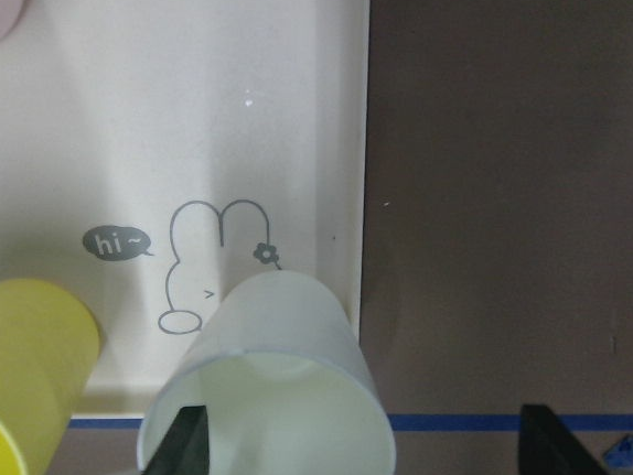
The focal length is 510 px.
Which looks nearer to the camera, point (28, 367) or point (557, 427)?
point (557, 427)

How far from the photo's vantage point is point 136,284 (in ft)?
0.744

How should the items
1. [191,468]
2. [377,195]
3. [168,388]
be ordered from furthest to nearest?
[377,195] > [168,388] > [191,468]

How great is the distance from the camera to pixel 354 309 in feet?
0.733

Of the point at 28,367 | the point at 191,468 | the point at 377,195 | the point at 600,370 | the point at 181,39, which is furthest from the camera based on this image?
the point at 600,370

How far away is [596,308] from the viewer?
234mm

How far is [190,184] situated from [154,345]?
0.079m

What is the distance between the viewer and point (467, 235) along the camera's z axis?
22.2 centimetres

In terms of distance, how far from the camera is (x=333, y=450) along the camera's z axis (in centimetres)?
18.8

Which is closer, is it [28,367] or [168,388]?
[168,388]

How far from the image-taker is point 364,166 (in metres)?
0.207

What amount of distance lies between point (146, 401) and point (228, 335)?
0.114 metres

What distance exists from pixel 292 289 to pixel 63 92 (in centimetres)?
11.7

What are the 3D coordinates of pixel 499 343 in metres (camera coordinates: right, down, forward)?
(0.086, 0.050, 0.240)

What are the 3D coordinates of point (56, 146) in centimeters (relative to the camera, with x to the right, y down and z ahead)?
(-10.4, -3.7, 20.6)

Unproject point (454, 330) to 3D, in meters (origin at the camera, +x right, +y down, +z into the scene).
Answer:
(0.064, 0.043, 0.237)

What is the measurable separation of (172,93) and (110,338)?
0.114 metres

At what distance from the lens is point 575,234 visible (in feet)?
0.728

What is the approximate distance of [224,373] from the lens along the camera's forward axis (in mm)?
234

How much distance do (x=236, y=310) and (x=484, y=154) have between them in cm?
11.9

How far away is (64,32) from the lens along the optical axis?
0.193 m

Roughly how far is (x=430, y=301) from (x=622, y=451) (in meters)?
0.135
